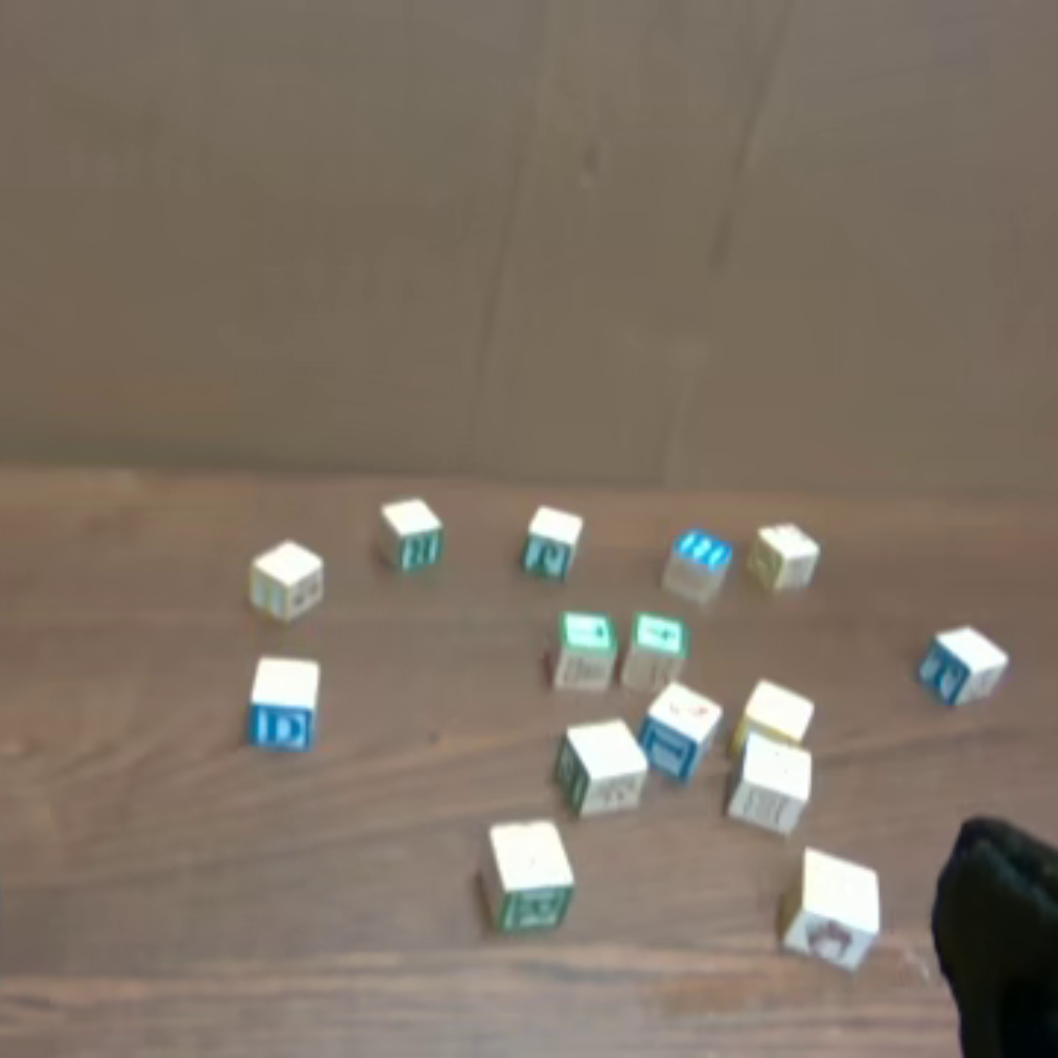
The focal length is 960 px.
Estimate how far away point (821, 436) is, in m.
0.728
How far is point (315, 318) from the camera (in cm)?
63.3
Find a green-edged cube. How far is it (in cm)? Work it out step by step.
Location: (656, 636)
Edge pixels: (649, 688), (663, 619)
Size in pixels = sqrt((663 - 649)^2 + (688 - 619)^2) = 70 px
Actual size ≈ 3.9 cm
Depth = focal length * actual size / size in pixels = 960 * 3.9 / 70 = 53.5 cm
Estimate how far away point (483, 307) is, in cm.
64.0
